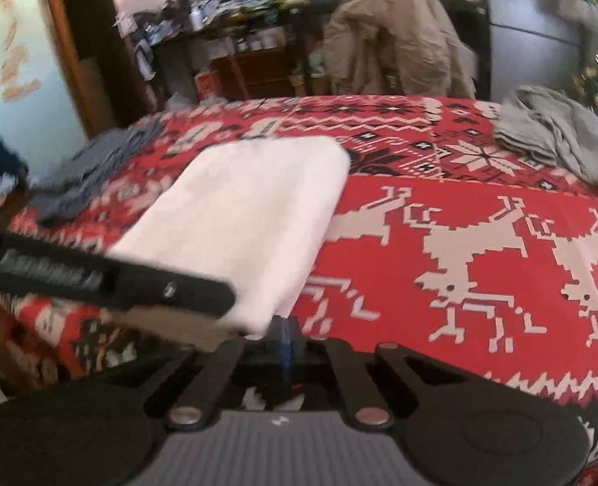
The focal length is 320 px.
I want the depth gap: how far behind the point at (292, 364) is the point at (70, 91)?
133.0 centimeters.

I want the depth gap: how far behind the point at (295, 392) is the point at (449, 45)?
67.6 centimeters.

I want the depth gap: how far behind the point at (439, 47) is the point at (195, 1)?
87.7 centimeters.

